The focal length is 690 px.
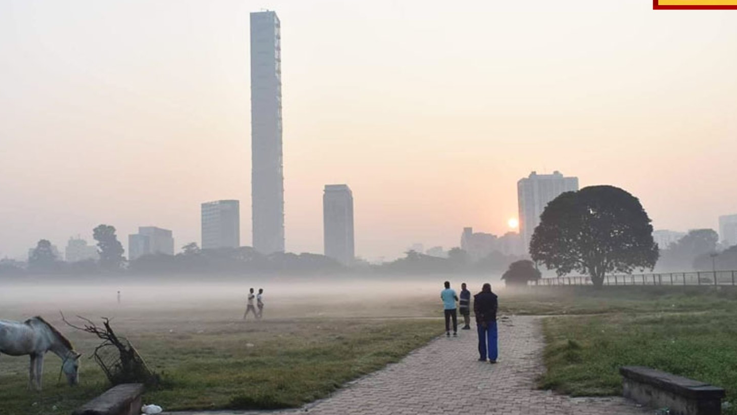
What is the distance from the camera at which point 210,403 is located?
10.8m

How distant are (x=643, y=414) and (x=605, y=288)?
4362 cm

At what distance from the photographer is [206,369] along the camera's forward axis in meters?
15.0

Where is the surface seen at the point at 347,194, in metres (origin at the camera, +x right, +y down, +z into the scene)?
(-1.78, -1.11, 58.15)

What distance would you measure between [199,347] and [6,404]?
29.7 feet

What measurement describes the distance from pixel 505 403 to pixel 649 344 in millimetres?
7385

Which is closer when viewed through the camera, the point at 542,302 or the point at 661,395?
the point at 661,395

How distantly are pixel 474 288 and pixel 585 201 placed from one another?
11819mm

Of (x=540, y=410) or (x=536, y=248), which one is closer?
(x=540, y=410)

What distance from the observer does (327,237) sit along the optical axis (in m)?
66.3

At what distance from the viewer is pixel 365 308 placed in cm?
4696

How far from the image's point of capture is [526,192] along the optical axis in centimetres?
3027

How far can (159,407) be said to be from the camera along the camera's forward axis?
1059 cm

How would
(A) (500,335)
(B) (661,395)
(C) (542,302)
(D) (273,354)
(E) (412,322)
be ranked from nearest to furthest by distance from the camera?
(B) (661,395)
(D) (273,354)
(A) (500,335)
(E) (412,322)
(C) (542,302)

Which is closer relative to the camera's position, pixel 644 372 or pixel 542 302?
pixel 644 372

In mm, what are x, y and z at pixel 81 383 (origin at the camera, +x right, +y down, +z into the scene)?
(-5738, 3505, 13324)

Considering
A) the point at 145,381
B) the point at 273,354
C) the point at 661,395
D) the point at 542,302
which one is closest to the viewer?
the point at 661,395

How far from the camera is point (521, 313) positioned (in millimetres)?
36250

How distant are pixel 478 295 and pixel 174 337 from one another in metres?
12.3

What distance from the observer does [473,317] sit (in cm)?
3134

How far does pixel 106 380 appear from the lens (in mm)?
13351

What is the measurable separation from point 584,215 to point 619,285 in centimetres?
725

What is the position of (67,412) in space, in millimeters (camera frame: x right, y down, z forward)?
(-4555, 3097, 10052)
